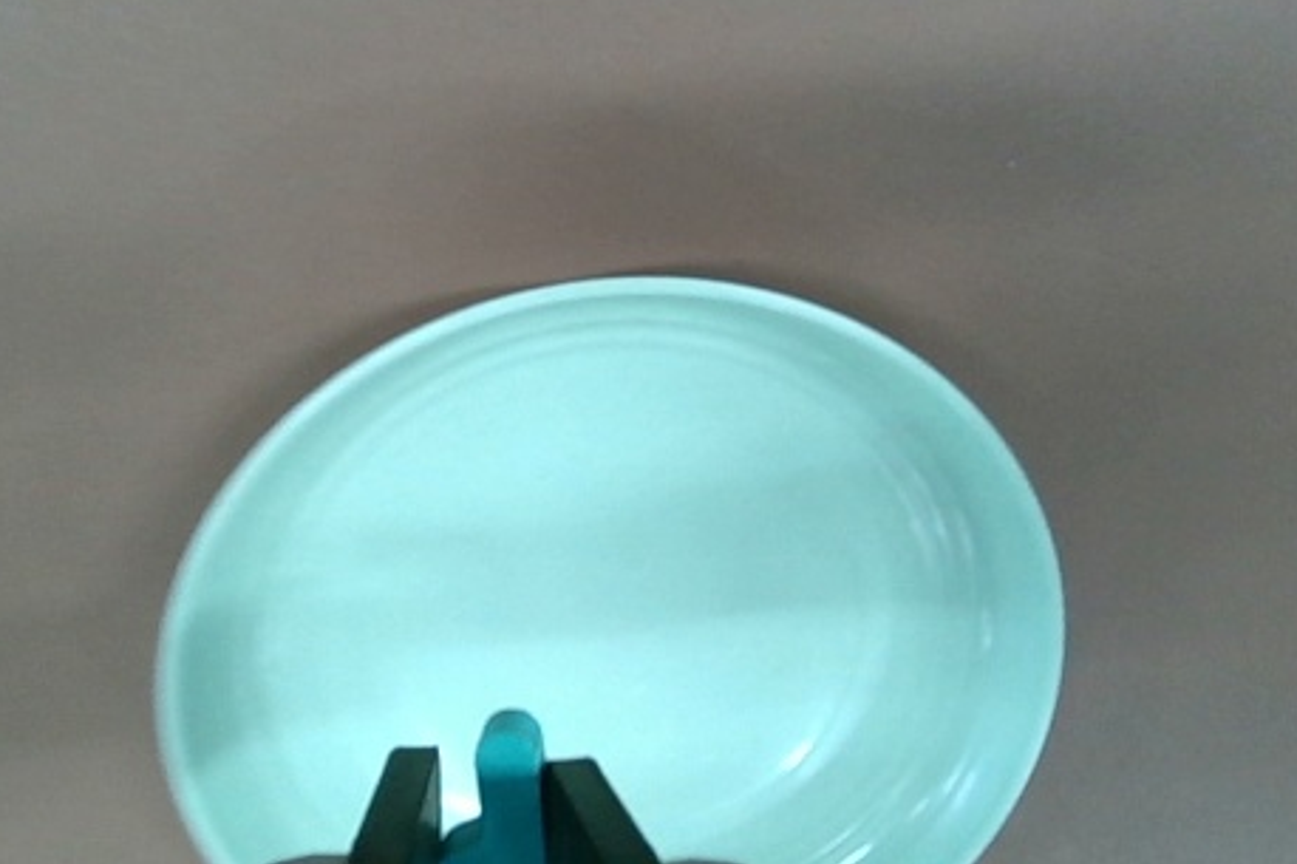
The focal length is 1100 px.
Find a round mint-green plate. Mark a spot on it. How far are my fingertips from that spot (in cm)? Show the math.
Where the fingertips would meet: at (509, 817), depth: about 16.4 cm
Round mint-green plate: at (678, 519), depth: about 24.9 cm
Ahead = object depth - fingertip depth = 24.9 - 16.4 = 8.5 cm
Right of the fingertips: about 3.3 cm
Down from the fingertips: about -3.7 cm
Straight-line distance = sqrt(ahead^2 + right^2 + down^2) = sqrt(8.5^2 + 3.3^2 + (-3.7)^2) = 9.8 cm
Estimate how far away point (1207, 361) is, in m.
0.249
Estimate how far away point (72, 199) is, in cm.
21.6
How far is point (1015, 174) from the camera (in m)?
0.229
